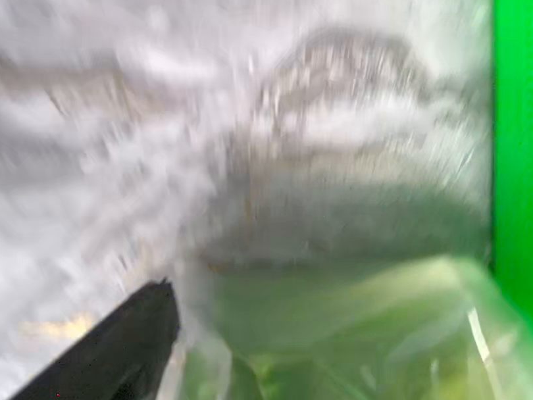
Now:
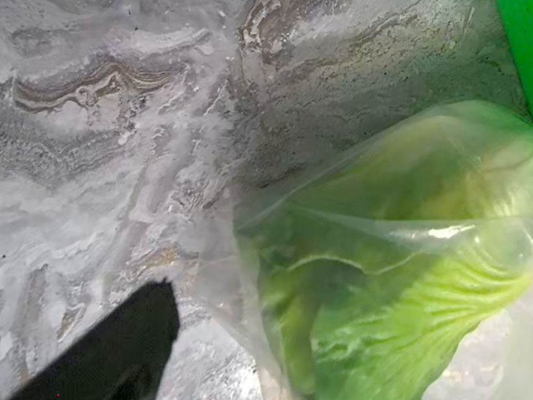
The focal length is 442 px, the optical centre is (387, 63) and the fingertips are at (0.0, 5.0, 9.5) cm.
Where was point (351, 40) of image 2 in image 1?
[361, 144]
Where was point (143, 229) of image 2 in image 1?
[63, 284]
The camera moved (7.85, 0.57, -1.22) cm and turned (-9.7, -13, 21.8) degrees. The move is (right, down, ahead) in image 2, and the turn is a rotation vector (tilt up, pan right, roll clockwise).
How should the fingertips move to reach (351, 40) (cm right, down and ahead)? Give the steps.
In image 1: (361, 144)
Lens distortion: small
With the camera's turn undone = (361, 144) rotated by (9.7, 13, -21.8) degrees = (478, 55)
Parallax in x = 478 − 351 = 127 px
Pixels from centre = 478 − 387 = 91 px
Depth = (focal length × move right − pixels from centre × move ahead) / parallax = (442 × 7.85 − 91 × (-1.22)) / 127 = (3469.7 − (-111.02)) / 127 = 3580.72 / 127 = 28.2 cm
Right of the camera = (x − centre x) × depth / focal length = (351 − 387) × 28.2 / 442 = -2.3 cm
Down from the camera = (y − centre y) × depth / focal length = (40 − 63) × 28.2 / 442 = -1.5 cm
From the fingertips = (right, down, depth) − fingertips = (-2.3, -1.5, 28.2) − (0.0, 5.0, 9.5) = (-2.3, -6.5, 18.7) cm
Between the fingers? no
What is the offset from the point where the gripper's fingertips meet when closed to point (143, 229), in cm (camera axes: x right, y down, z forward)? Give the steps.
In image 1: (63, 284)
Lens distortion: small
With the camera's turn undone = (63, 284) rotated by (9.7, 13, -21.8) degrees = (283, 249)
Parallax in x = 283 − 143 = 140 px
Pixels from centre = 283 − 387 = -104 px
Depth = (focal length × move right − pixels from centre × move ahead) / parallax = (442 × 7.85 − (-104) × (-1.22)) / 140 = (3469.7 − 126.88) / 140 = 3342.82 / 140 = 23.9 cm
Right of the camera ≈ -13.2 cm
Down from the camera ≈ 8.5 cm
From the fingertips = (right, down, depth) − fingertips = (-13.2, 8.5, 23.9) − (0.0, 5.0, 9.5) = (-13.2, 3.5, 14.4) cm
Between the fingers? no
